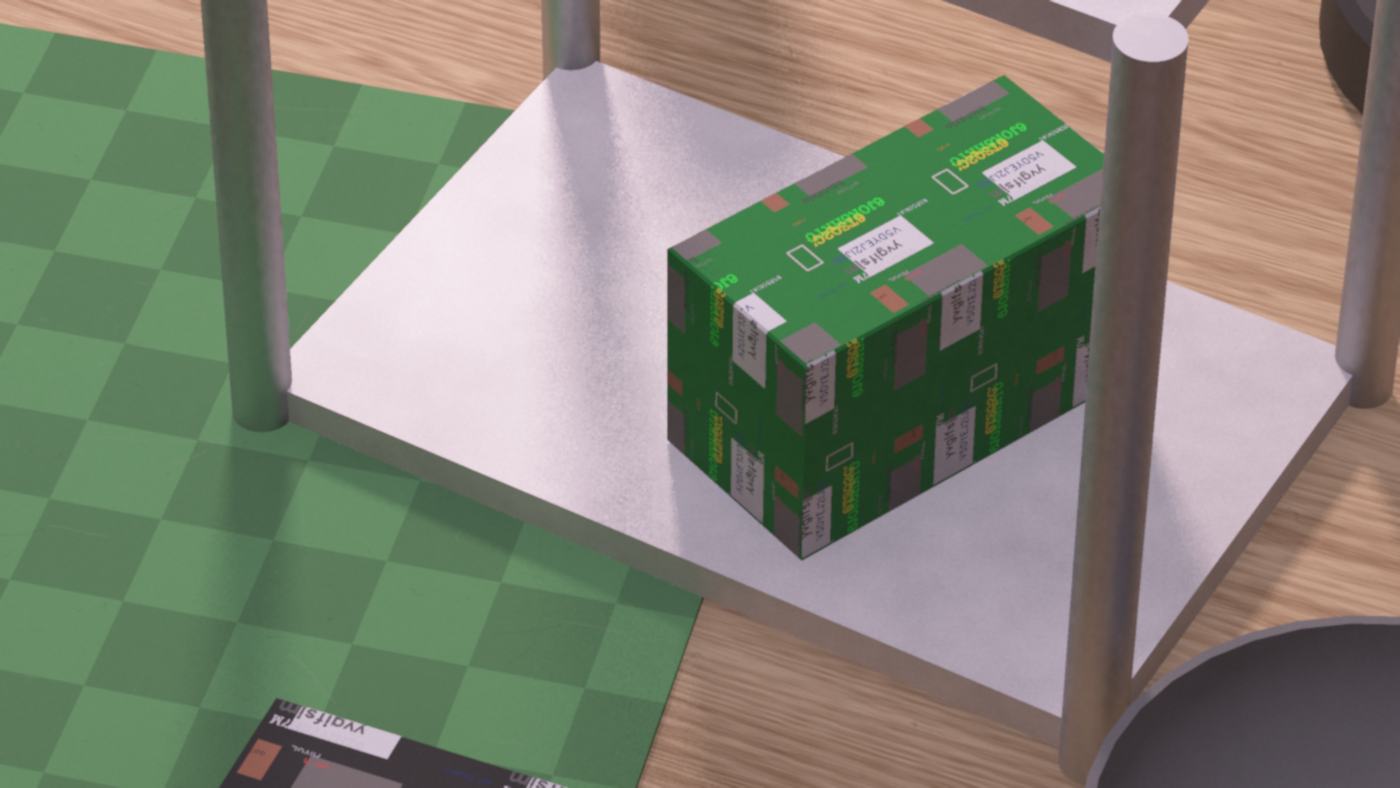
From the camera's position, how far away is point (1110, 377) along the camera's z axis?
1328 millimetres

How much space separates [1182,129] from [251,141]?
0.325 meters

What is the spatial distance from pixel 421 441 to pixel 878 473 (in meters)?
0.134

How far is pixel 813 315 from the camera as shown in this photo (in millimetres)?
1438

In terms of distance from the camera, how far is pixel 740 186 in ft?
5.214

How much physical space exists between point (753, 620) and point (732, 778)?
0.060 m

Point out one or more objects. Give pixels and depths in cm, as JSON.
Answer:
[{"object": "box", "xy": [887, 316], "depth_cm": 143.8}]

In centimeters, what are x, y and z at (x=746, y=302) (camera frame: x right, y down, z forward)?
(1.3, -2.5, 144.1)

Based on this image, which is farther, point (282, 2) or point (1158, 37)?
point (282, 2)

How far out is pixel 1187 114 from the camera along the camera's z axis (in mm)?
1637

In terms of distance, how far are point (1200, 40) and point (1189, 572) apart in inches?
9.81

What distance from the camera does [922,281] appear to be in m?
1.448

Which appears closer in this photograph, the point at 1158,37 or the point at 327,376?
the point at 1158,37

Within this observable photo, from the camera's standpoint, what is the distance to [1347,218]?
1602 mm

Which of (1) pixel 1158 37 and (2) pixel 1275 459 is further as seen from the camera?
(2) pixel 1275 459

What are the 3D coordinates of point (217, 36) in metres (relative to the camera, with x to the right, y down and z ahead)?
(-0.130, -0.096, 1.428)

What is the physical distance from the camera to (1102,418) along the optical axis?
1338 millimetres

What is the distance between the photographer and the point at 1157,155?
1276mm
